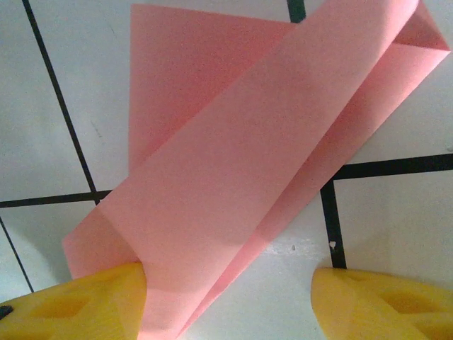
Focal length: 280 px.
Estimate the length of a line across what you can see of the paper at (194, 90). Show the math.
Real span ~ 7.5 cm
Edges: (131, 31), (310, 199)
Apparent span = sqrt((310 - 131)**2 + (199 - 31)**2) = 245 px
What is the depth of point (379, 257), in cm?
7.6
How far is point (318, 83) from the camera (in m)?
0.064
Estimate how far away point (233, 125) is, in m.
0.075
